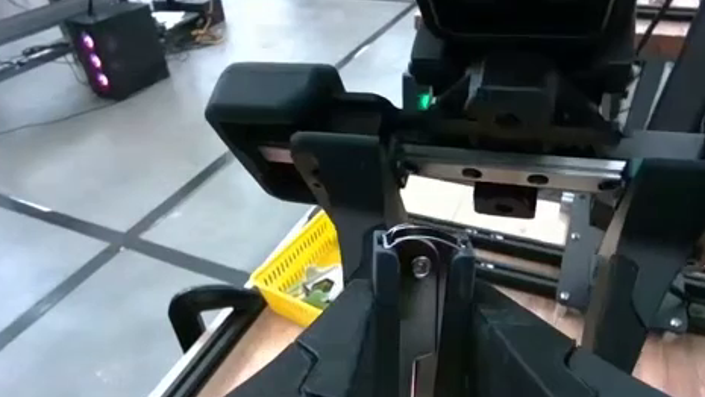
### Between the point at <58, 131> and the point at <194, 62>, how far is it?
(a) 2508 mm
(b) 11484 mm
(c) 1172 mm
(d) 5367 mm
(c)

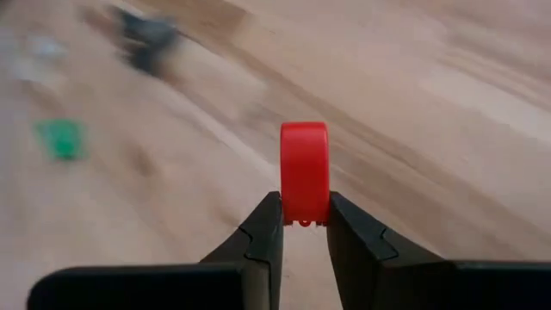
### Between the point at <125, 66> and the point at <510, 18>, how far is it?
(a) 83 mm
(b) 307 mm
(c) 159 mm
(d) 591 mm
(b)

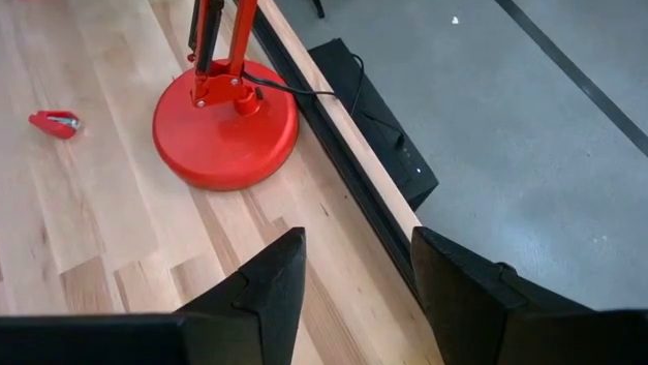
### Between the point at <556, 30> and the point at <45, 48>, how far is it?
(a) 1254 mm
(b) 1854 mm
(b)

